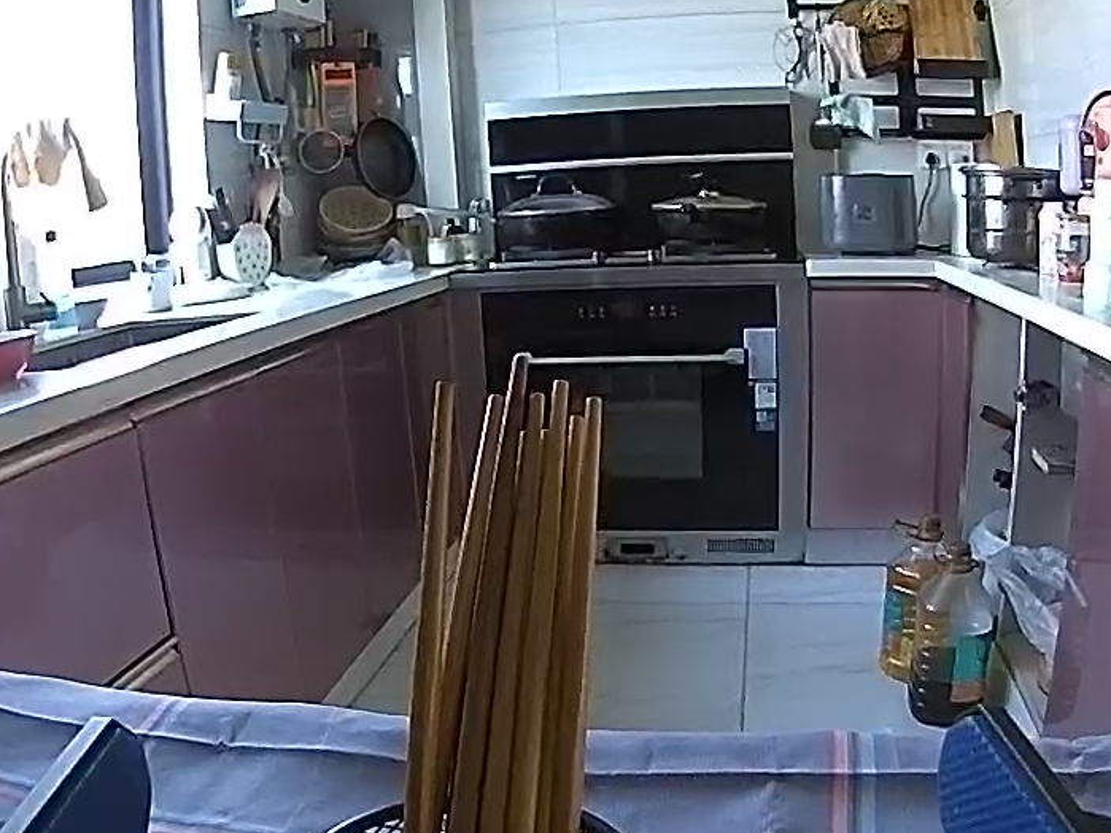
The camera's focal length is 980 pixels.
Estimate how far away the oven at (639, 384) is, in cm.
251.3
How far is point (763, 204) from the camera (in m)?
2.522
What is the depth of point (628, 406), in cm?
243.4
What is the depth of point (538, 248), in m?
2.565
